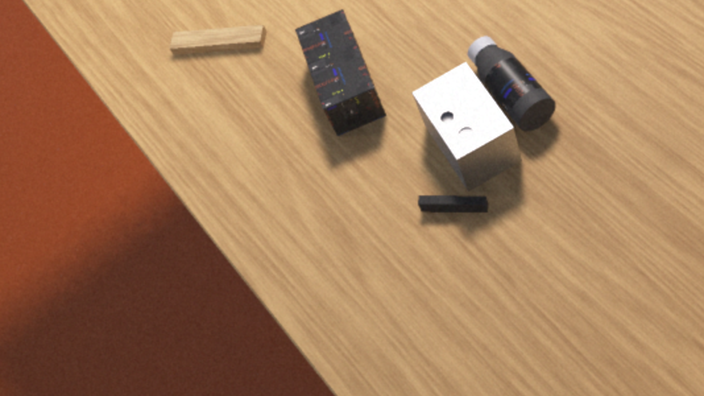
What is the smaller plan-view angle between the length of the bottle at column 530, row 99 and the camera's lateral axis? approx. 62°
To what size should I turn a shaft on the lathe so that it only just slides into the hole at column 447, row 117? approx. 1.4 cm
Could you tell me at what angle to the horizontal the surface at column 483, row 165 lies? approx. 90°
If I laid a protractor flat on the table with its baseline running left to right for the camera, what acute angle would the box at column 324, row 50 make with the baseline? approx. 73°
